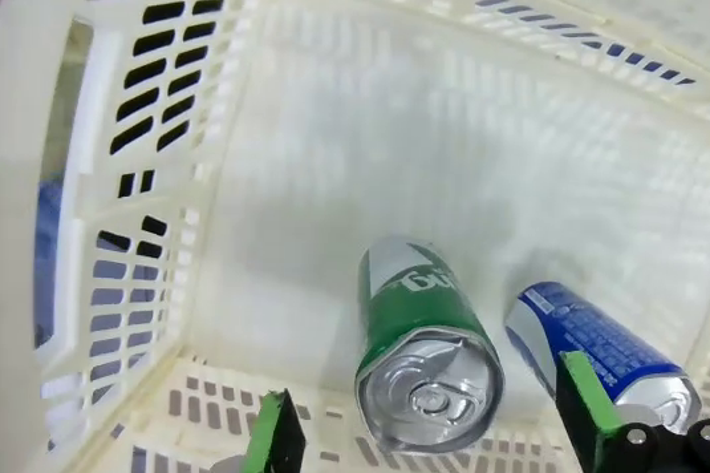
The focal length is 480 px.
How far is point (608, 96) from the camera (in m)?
0.27
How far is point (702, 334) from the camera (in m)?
0.31
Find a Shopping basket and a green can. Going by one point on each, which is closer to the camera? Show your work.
Shopping basket: pixel (386, 98), depth ~ 25.6 cm
Green can: pixel (425, 344), depth ~ 15.1 cm
Depths: 15.1 < 25.6
Answer: green can
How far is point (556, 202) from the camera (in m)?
0.28
